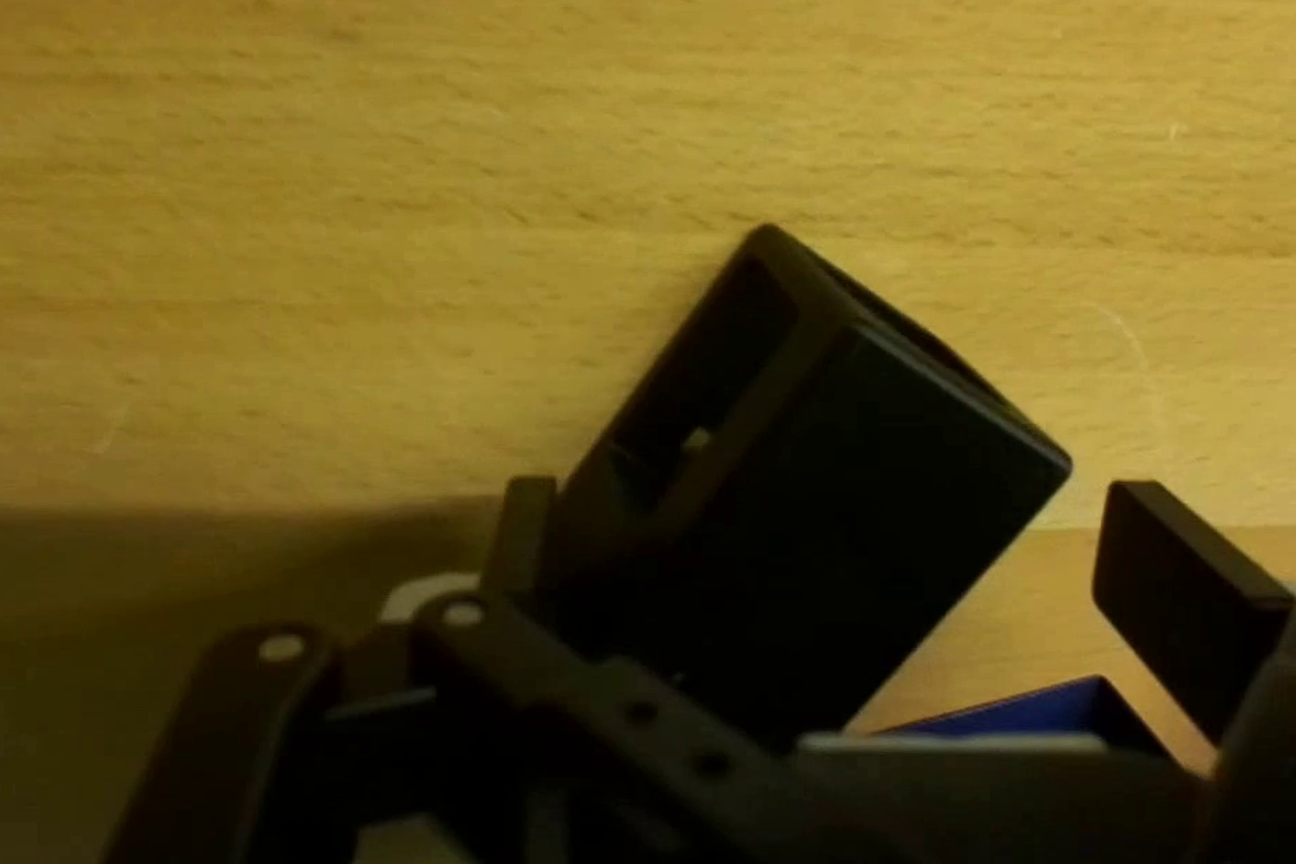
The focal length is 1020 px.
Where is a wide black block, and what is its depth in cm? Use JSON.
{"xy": [810, 481], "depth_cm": 14.3}
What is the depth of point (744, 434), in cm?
14.3
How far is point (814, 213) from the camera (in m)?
0.168
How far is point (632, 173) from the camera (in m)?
0.160
